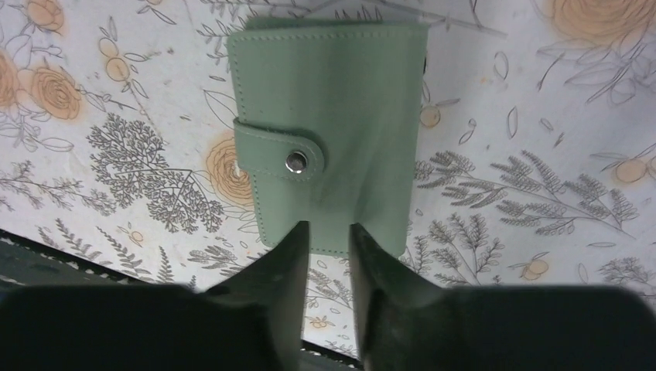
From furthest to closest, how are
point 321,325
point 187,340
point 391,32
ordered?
point 321,325
point 391,32
point 187,340

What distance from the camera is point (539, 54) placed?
13.0cm

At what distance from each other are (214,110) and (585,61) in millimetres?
160

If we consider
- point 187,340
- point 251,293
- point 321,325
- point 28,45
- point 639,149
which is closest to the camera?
point 187,340

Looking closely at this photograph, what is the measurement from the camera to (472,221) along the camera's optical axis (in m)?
0.167

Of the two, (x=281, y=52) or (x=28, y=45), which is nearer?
(x=281, y=52)

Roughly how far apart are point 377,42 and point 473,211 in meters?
0.095

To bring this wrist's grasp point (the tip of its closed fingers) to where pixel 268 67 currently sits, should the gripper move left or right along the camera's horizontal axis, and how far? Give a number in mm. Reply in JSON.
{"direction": "left", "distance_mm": 24}

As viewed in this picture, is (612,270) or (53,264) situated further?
(53,264)

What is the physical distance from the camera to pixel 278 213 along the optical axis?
162mm

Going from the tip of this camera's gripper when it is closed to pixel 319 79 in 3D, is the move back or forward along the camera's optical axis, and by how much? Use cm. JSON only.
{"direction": "back", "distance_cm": 2.1}

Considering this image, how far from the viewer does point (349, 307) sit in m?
0.206

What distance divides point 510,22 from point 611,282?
0.141m

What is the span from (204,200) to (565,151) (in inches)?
7.13

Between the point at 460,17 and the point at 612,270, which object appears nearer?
the point at 460,17

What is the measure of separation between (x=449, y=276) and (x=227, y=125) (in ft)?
0.469

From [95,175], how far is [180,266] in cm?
7.4

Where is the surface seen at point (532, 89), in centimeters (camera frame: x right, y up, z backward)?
(8.3, 4.1, -13.6)

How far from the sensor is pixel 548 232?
0.163m

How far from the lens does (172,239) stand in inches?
8.11

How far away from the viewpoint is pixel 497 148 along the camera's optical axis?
0.489 ft

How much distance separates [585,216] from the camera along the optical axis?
156 millimetres

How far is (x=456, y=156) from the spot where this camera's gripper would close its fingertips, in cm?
6.8

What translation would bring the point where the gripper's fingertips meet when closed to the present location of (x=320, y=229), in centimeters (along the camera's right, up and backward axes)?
(-0.4, -0.1, -1.1)

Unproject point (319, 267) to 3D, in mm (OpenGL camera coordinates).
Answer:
(-7, -46, -196)

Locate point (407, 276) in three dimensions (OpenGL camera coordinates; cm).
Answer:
(2.0, -2.2, -8.6)

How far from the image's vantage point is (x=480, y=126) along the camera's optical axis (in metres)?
0.146
